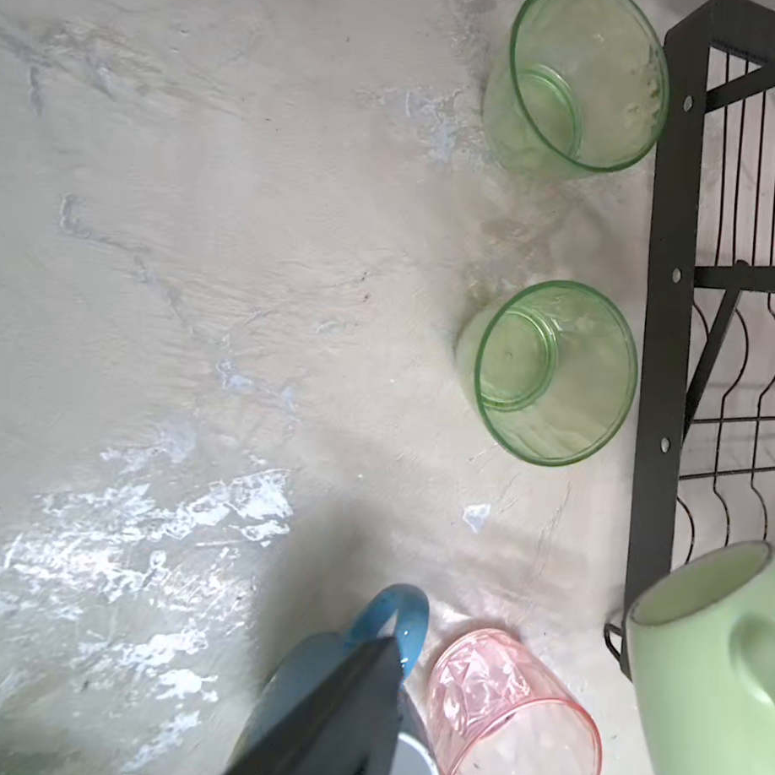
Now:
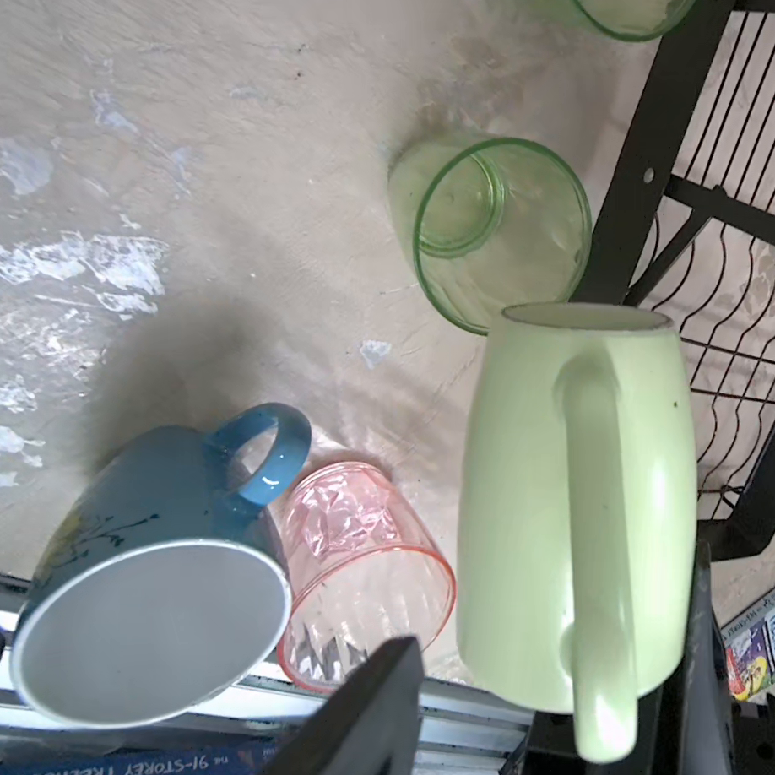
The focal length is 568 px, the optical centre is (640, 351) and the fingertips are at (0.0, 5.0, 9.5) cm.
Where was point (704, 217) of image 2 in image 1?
[735, 293]
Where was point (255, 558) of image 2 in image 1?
[400, 743]
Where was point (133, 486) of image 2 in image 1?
[290, 700]
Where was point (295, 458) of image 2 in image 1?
[418, 632]
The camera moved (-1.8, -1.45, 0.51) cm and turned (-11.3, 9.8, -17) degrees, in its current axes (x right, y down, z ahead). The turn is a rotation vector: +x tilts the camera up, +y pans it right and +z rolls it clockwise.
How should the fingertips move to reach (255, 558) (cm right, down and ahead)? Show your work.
Match in image 1: (400, 743)
Lens distortion: small, but non-square pixels can throw off triangulation
Depth by eye ≈ 24.3 cm
Right of the camera ≈ -16.5 cm
Down from the camera ≈ 8.3 cm
Offset = (right, down, depth) - fingertips = (-16.5, 8.3, 24.3) - (0.0, 5.0, 9.5) = (-16.5, 3.3, 14.8) cm
Between the fingers? no
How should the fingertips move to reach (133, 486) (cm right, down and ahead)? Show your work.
Match in image 1: (290, 700)
Lens distortion: small, but non-square pixels can throw off triangulation
Depth by eye ≈ 22.9 cm
Right of the camera ≈ -20.5 cm
Down from the camera ≈ 5.1 cm
Offset = (right, down, depth) - fingertips = (-20.5, 5.1, 22.9) - (0.0, 5.0, 9.5) = (-20.5, 0.1, 13.4) cm
Between the fingers? no
